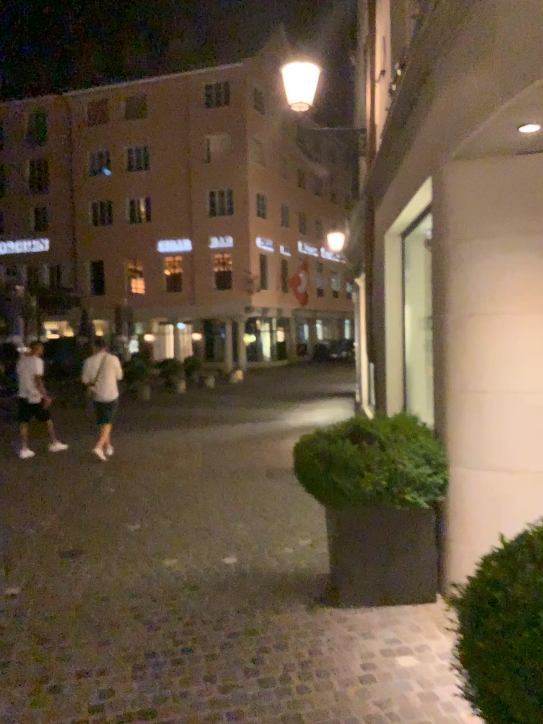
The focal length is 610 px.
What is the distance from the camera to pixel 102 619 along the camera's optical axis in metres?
3.68

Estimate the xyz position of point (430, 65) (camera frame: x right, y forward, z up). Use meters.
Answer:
(0.96, 3.65, 1.73)

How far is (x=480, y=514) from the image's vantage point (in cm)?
365

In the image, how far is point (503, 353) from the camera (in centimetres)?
356

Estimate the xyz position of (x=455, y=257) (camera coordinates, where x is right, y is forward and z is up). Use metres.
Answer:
(1.10, 3.62, 0.57)

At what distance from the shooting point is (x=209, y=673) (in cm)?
304

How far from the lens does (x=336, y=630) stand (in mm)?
3381

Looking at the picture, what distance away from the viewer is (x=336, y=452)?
3.71 metres

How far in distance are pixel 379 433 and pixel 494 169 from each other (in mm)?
1689

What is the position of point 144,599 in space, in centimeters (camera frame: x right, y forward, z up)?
(-81, 393, -158)

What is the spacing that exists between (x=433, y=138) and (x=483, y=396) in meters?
1.56

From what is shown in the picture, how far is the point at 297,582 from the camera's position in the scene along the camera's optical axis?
4.06 metres

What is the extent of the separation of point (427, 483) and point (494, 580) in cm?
227

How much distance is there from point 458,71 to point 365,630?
9.93ft

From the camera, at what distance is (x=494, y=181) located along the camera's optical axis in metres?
3.54

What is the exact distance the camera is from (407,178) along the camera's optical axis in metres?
4.50

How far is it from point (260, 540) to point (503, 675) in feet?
12.3

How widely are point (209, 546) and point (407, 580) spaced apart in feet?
5.79
